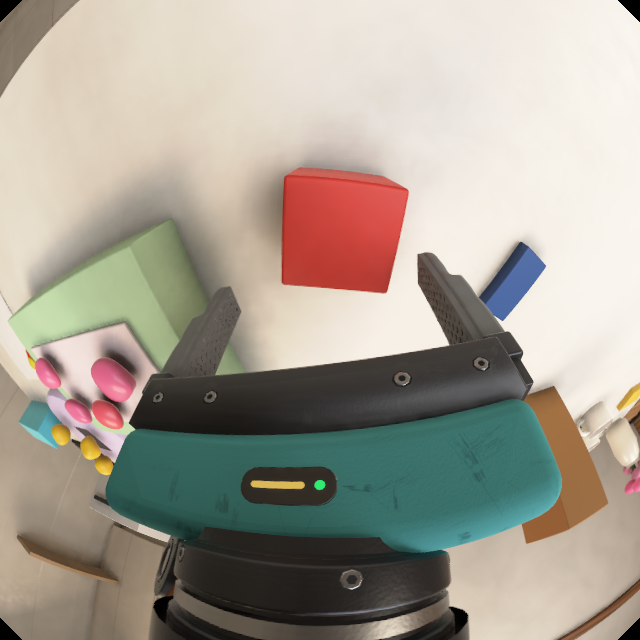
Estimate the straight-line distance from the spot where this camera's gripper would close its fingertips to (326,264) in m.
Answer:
0.018

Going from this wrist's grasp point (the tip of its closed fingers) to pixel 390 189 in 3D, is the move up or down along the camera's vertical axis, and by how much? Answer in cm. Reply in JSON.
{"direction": "up", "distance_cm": 4.0}

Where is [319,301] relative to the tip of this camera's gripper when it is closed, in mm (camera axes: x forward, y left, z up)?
(69, 2, -6)

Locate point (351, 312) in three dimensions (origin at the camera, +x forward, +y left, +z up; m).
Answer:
(0.226, -0.027, 0.006)

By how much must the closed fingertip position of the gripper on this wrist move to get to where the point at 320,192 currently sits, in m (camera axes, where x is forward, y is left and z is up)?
(-0.039, 0.002, 0.038)

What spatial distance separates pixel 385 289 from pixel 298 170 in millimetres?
84

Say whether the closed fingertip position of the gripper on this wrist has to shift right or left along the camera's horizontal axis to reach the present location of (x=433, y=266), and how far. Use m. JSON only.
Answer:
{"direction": "right", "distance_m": 0.055}

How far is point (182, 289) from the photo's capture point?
183mm

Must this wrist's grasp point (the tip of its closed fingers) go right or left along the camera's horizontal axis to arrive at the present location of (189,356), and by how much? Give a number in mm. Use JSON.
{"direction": "left", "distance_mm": 59}

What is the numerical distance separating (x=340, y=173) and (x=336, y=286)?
0.215 feet

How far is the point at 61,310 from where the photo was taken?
0.159 m

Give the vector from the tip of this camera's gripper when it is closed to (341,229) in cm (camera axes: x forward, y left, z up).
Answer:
(-2.8, -0.9, 2.3)

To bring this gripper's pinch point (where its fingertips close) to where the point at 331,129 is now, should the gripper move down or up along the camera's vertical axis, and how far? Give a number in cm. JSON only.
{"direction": "up", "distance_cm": 10.2}

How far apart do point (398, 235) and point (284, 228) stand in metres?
0.057

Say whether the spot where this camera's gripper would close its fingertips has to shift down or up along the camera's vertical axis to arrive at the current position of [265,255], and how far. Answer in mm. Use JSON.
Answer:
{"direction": "up", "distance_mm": 28}

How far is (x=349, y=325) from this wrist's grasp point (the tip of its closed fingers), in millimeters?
91

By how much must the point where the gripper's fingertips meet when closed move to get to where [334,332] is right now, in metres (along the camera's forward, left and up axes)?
(0.089, -0.011, -0.033)

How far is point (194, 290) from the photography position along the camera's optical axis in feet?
0.655

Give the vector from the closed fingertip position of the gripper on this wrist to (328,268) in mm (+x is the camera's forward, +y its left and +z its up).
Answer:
(-15, -3, 6)

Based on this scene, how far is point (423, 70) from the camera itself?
0.352ft
